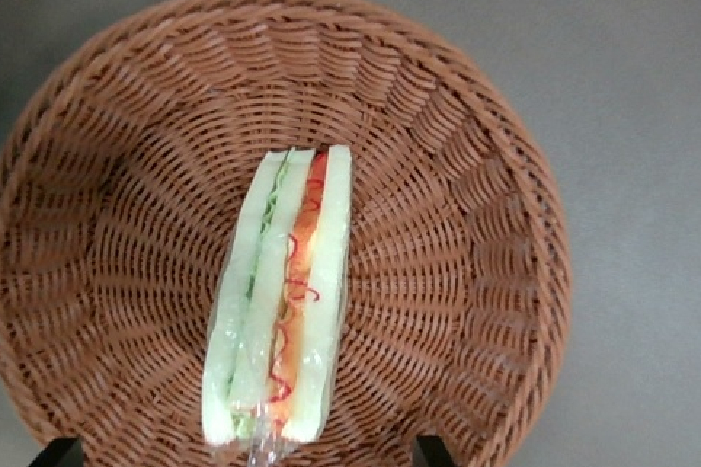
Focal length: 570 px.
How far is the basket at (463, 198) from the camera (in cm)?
28.9
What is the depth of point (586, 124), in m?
0.306
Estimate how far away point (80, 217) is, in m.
0.309
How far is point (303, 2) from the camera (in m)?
0.253
